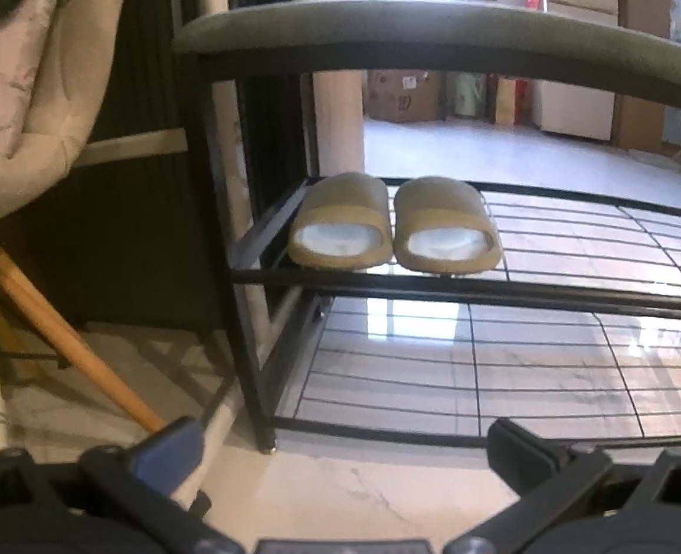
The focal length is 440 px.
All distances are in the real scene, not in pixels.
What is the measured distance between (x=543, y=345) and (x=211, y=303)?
21.76 inches

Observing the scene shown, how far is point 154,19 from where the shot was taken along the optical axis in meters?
0.438

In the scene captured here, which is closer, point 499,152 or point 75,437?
point 75,437

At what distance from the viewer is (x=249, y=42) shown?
0.950 feet

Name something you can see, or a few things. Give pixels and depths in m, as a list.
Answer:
- wooden chair leg (62, 335): 0.378 m
- padded green seat (458, 28): 0.259 m
- black shoe rack (517, 294): 0.365 m

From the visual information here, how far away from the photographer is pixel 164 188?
552 millimetres

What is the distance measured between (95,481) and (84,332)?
867mm

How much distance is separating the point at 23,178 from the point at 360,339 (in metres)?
0.567

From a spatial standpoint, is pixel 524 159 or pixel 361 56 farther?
pixel 524 159

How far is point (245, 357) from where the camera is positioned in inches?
17.88

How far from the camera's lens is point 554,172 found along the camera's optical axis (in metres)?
1.746

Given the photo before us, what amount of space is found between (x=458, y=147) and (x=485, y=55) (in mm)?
1982

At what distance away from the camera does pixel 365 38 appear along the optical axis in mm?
275

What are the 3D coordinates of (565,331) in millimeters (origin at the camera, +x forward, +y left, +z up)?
(714, -407, -92)

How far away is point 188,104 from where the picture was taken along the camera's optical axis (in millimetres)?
333

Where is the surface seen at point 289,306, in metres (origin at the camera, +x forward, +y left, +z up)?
(0.698, 0.082, -0.046)

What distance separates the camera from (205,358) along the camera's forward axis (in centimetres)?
70.6

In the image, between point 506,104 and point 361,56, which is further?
point 506,104
